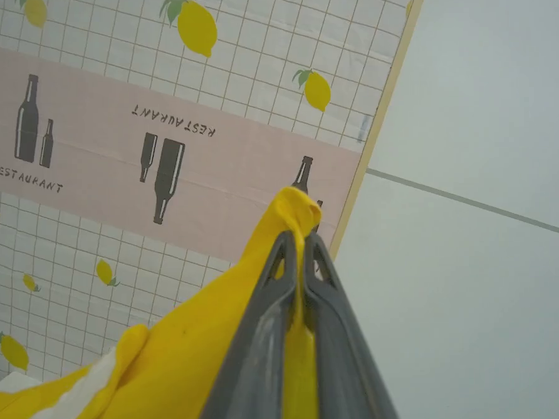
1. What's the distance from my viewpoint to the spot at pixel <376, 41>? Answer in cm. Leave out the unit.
56.5
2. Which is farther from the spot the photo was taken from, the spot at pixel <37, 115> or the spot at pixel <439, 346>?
spot at pixel <439, 346>
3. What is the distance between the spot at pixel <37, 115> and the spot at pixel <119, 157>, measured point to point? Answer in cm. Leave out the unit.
19.3
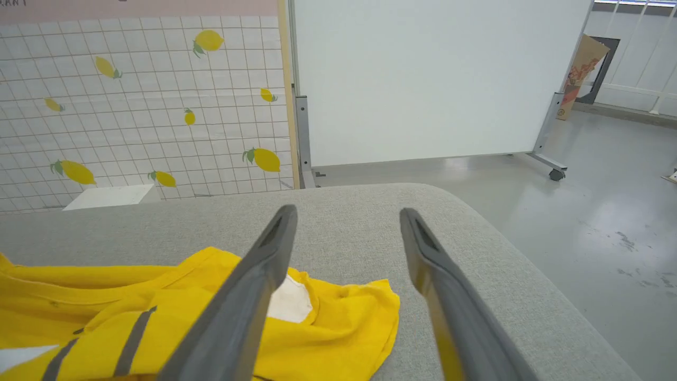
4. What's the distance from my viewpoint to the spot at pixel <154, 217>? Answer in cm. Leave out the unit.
34.6
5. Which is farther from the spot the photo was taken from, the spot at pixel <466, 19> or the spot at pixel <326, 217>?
spot at pixel <466, 19>
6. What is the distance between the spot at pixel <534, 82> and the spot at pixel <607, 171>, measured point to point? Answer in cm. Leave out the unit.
60.0
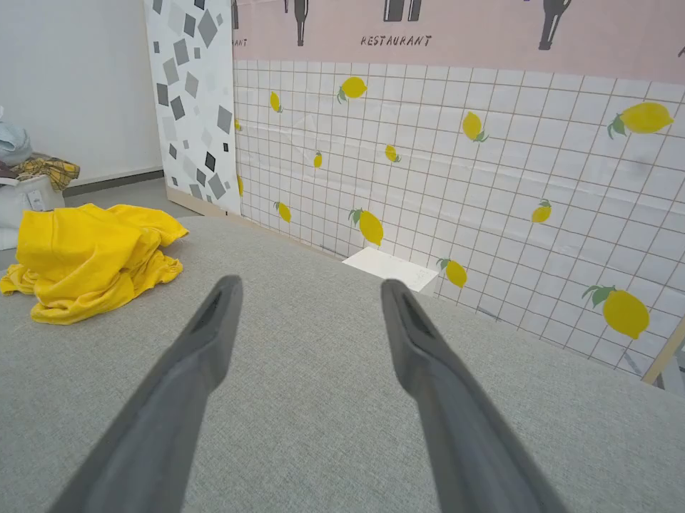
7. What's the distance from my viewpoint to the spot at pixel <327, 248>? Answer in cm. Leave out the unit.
111.4
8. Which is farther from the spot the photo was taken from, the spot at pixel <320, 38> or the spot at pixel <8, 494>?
spot at pixel <320, 38>
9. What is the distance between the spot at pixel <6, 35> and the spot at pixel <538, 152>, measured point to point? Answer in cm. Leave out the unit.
186.4
